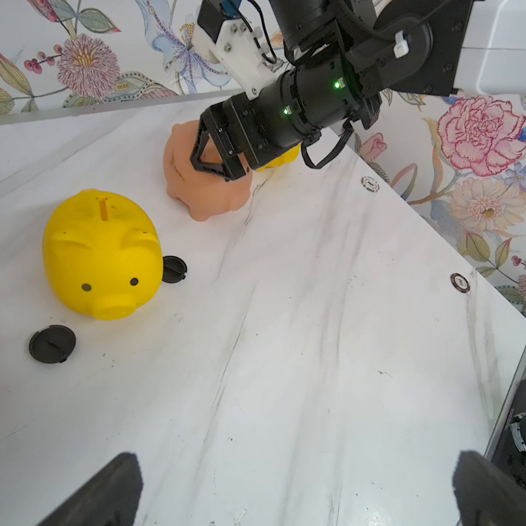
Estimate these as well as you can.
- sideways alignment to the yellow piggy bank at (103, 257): 16 centimeters to the left
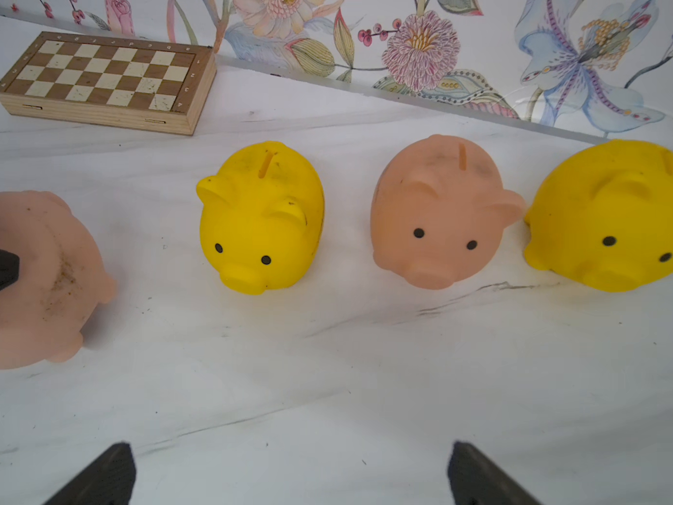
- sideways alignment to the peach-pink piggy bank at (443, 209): 11 centimeters to the right
